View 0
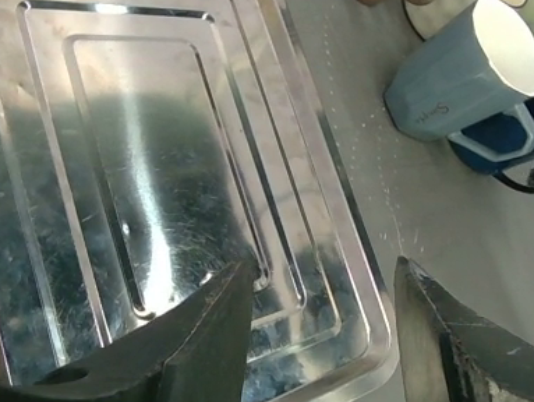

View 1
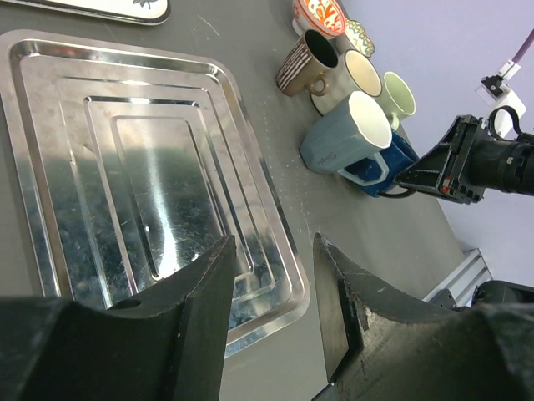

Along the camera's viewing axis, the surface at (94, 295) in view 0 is 29.6 centimeters out.
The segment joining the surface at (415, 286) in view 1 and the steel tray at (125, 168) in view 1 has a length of 47.7 centimeters.
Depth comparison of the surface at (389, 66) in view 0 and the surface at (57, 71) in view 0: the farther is the surface at (389, 66) in view 0.
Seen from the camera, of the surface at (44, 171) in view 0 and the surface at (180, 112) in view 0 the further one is the surface at (180, 112) in view 0.
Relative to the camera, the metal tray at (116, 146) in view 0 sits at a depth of 33.1 centimeters.
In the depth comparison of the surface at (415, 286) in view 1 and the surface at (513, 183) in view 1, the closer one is the surface at (513, 183) in view 1.
